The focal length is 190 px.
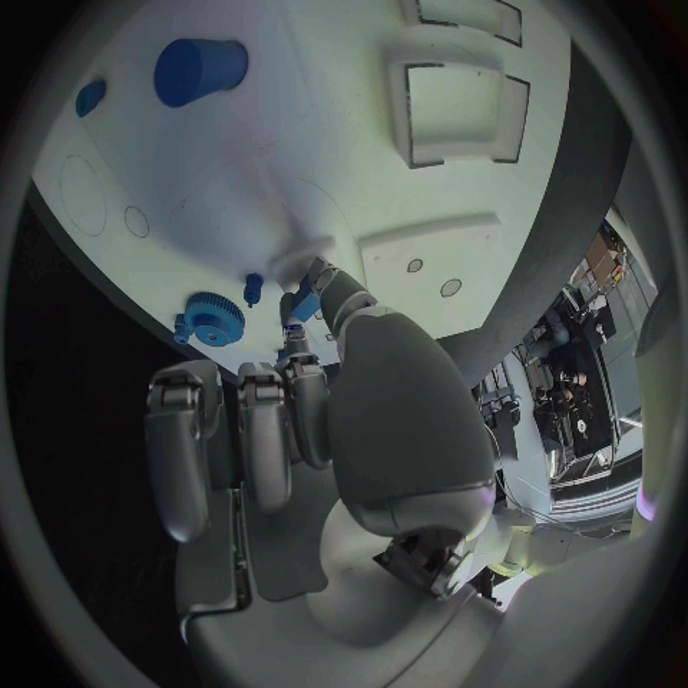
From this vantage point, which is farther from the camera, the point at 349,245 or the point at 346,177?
the point at 349,245

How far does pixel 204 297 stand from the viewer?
0.149 meters

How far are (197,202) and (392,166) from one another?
123mm

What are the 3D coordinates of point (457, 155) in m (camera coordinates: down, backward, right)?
(-0.078, -0.071, 0.062)

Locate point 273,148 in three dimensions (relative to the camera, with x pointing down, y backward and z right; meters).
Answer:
(-0.084, -0.080, -0.035)

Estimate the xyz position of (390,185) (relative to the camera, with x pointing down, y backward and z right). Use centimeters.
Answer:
(-7.9, -10.4, 3.2)

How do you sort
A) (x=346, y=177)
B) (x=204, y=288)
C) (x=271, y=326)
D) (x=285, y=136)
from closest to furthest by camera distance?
(x=285, y=136) → (x=346, y=177) → (x=204, y=288) → (x=271, y=326)

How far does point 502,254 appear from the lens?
136 millimetres

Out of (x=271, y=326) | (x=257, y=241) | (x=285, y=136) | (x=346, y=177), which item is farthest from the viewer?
(x=271, y=326)

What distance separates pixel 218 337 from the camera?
16.9cm

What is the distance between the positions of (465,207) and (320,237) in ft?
0.360

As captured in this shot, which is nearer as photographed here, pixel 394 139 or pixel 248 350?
pixel 394 139

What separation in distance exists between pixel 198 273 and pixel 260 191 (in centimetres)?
8.4

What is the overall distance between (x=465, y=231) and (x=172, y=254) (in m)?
0.228

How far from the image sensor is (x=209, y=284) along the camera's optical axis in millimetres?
145

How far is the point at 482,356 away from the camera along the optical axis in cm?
35.2

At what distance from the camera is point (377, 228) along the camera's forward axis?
12.7 cm

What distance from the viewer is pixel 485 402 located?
111.7cm

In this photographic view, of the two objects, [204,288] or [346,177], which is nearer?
[346,177]

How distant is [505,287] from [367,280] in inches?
7.85

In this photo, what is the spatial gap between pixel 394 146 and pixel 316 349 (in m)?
0.196

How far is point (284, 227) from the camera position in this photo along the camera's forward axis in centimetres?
11.9

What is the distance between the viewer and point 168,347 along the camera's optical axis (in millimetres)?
214
